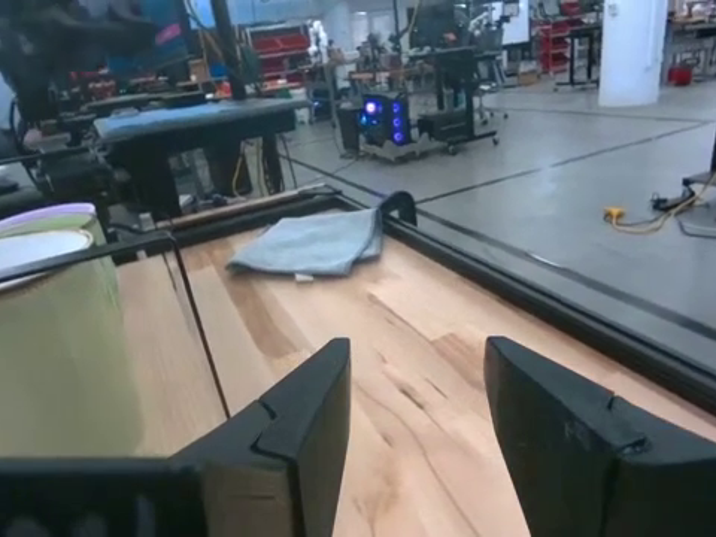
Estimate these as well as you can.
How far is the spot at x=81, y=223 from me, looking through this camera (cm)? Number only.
32.3
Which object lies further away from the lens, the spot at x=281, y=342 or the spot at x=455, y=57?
spot at x=455, y=57
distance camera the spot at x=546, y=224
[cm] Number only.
284.4
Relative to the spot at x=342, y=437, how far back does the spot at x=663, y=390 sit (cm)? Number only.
23.1
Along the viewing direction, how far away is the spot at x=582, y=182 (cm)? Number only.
342.6
